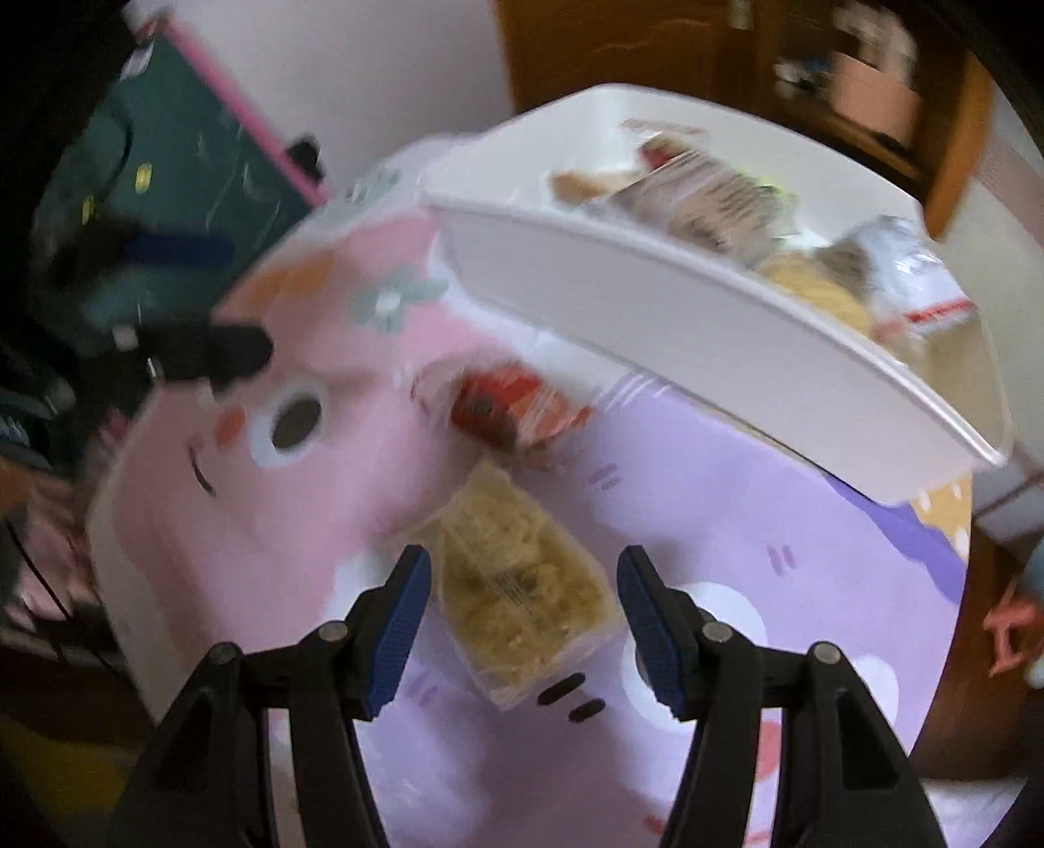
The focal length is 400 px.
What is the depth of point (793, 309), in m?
0.104
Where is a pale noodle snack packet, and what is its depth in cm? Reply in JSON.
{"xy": [527, 602], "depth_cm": 13.4}
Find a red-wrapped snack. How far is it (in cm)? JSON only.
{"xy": [502, 402], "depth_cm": 16.4}
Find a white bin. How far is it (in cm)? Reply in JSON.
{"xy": [669, 307], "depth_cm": 14.5}
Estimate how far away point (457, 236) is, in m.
0.183
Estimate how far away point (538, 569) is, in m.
0.140
